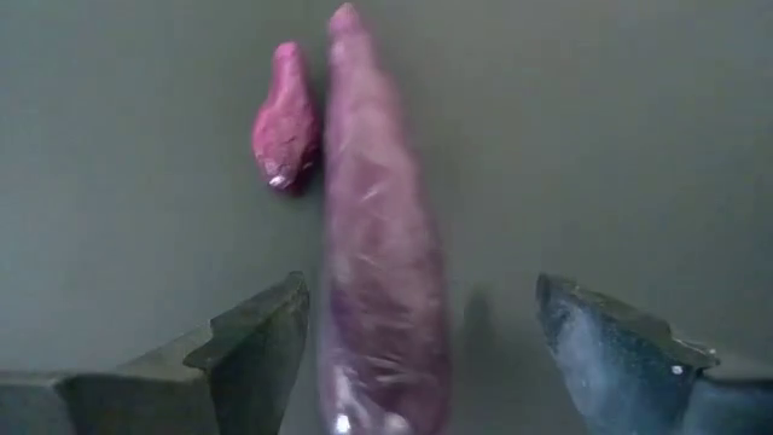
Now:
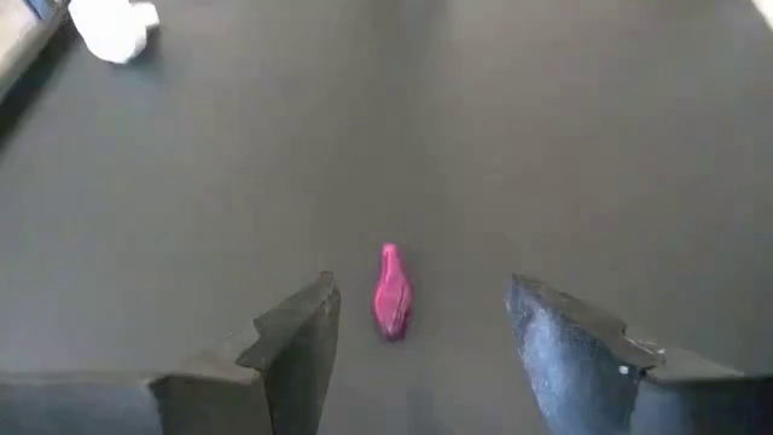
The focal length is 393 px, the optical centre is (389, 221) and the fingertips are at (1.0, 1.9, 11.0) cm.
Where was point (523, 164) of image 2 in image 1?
out of view
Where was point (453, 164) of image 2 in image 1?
out of view
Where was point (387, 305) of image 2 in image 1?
[273, 139]
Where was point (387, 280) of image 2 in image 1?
[278, 103]
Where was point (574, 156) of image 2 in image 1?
out of view
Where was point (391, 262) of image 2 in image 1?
[289, 74]
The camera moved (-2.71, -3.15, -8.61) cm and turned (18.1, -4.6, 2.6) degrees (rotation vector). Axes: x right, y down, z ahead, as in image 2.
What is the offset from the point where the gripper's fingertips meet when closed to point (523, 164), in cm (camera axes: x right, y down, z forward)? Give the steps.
Same point in image 1: out of view, so can't triangulate
Estimated depth: about 30.2 cm
Right of the camera = (x - centre x) * depth / focal length = (523 - 389) * 30.2 / 393 = 10.3 cm
Down from the camera = (y - centre y) * depth / focal length = (164 - 221) * 30.2 / 393 = -4.4 cm
Offset = (right, down, depth) - fingertips = (10.3, -4.4, 30.2) - (1.0, 1.9, 11.0) = (9.3, -6.3, 19.2) cm
Is that point where the fingertips would close? no
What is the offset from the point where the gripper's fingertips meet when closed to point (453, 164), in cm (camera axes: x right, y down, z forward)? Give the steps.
Same point in image 1: out of view, so can't triangulate
Estimated depth: about 30.5 cm
Right of the camera = (x - centre x) * depth / focal length = (453 - 389) * 30.5 / 393 = 5.0 cm
Down from the camera = (y - centre y) * depth / focal length = (164 - 221) * 30.5 / 393 = -4.4 cm
Offset = (right, down, depth) - fingertips = (5.0, -4.4, 30.5) - (1.0, 1.9, 11.0) = (4.0, -6.3, 19.5) cm
Is that point where the fingertips would close? no
